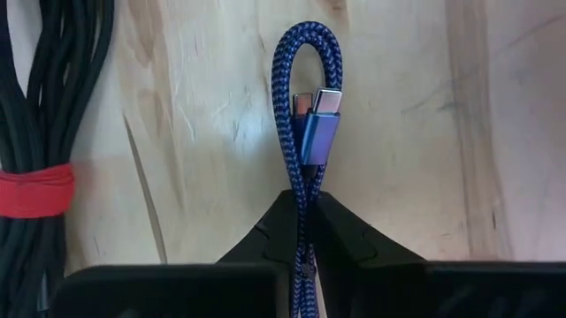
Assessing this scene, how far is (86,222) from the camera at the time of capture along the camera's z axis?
11.7 cm

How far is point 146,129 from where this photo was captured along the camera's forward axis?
0.108 metres

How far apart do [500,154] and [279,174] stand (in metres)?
0.077

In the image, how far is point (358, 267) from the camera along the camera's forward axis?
0.056 metres

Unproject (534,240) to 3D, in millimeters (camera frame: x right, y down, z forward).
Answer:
(91, 30, 102)

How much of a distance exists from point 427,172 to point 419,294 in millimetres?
75

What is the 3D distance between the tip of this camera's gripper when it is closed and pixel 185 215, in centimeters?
4.9

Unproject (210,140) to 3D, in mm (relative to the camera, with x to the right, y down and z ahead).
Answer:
(-26, -6, 106)

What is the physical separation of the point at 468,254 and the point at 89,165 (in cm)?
14.9

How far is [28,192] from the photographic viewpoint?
96mm

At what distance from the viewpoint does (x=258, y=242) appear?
67mm

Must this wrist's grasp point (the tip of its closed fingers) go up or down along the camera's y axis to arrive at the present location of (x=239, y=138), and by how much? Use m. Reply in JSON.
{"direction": "up", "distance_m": 0.025}

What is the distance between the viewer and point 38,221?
10.1 cm

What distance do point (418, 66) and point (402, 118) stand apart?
18mm

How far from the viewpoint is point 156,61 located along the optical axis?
0.102 m

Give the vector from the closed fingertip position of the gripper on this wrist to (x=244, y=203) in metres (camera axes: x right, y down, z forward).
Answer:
(-0.025, -0.001, 0.000)

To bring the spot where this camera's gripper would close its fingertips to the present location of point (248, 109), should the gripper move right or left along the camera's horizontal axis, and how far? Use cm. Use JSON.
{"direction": "left", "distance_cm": 2.3}

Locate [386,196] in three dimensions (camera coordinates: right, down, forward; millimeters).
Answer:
(38, 14, 104)

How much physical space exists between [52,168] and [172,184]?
41 mm

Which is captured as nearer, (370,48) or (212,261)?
(370,48)

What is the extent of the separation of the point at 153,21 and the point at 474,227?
0.447ft

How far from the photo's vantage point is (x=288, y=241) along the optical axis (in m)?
0.068

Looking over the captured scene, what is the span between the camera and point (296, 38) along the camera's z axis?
0.282 feet
